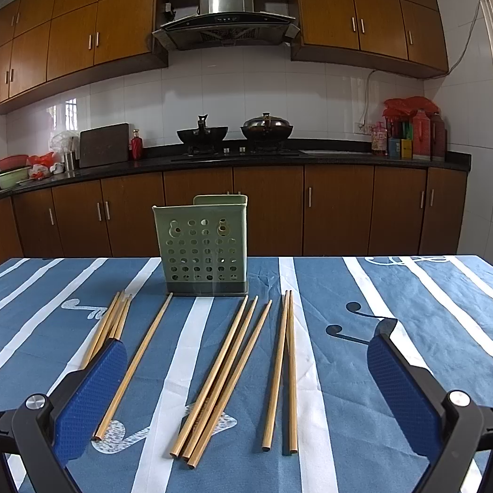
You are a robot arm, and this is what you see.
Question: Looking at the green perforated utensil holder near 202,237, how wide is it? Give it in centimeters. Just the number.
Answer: 12.5

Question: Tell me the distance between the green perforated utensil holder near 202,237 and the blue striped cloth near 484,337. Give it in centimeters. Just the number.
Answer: 42.5

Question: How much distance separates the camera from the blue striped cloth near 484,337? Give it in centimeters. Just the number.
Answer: 28.7

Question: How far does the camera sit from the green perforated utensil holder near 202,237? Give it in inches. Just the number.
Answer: 15.7

